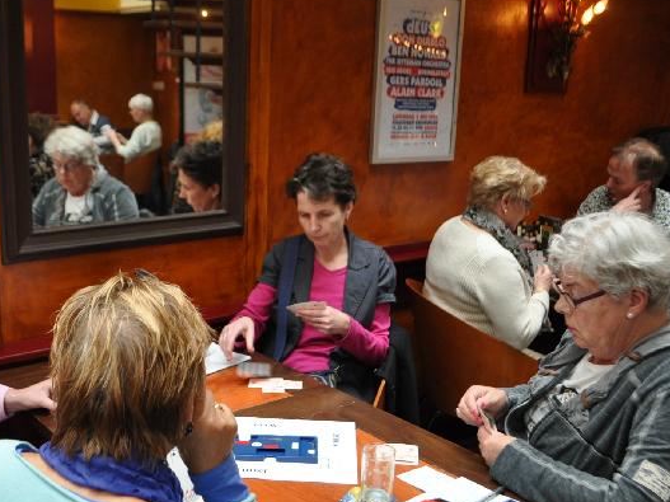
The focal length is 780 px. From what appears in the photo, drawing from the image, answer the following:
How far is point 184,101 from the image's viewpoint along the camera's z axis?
3.54 metres

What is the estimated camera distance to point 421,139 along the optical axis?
4029mm

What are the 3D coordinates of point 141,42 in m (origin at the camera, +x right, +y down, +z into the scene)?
(-1.06, -1.14, 4.22)

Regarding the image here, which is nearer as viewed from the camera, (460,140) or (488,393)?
(488,393)

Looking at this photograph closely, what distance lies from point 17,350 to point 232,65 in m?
1.39

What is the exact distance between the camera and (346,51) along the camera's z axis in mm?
3580

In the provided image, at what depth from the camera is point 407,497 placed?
179 cm

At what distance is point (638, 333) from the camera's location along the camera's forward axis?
1871 mm

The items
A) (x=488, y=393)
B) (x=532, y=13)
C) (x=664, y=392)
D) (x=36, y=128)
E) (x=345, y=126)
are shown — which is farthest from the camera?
(x=532, y=13)

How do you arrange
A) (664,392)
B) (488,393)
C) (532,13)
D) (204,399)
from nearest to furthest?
1. (204,399)
2. (664,392)
3. (488,393)
4. (532,13)

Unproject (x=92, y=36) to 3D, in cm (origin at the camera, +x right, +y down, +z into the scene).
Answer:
(-128, -113, 405)

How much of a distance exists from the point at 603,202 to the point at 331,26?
1961 mm

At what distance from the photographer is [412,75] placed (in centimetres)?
390

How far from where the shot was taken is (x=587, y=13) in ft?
15.9

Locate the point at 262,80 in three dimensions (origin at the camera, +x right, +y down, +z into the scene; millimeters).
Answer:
(-302, -704, 3225)

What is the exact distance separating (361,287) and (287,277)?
0.94 ft

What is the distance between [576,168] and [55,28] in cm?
342

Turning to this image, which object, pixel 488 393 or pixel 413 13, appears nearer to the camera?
pixel 488 393

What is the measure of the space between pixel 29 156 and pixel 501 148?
2.80 metres

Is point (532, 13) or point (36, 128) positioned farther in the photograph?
point (532, 13)

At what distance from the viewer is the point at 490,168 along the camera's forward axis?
3364mm

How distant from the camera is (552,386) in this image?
2074mm

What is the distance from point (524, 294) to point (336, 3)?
1510mm
